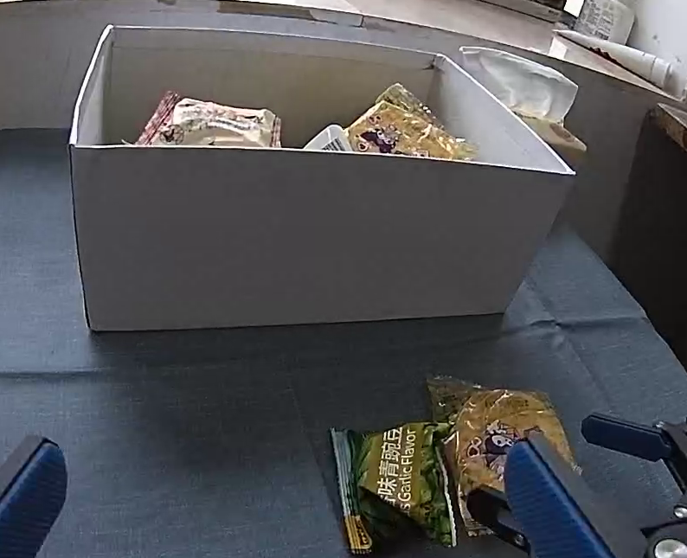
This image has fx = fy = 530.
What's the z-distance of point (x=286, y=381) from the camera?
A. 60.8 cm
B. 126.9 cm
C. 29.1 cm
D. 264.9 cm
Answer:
C
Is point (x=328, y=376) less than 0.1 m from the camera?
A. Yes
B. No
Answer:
B
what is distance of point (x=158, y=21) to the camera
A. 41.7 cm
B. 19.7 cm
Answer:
A
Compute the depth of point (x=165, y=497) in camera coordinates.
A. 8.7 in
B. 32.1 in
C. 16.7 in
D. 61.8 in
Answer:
A
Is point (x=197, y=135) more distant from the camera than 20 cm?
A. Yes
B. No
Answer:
A
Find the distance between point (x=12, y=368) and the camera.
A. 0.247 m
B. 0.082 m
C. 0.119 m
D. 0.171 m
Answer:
A
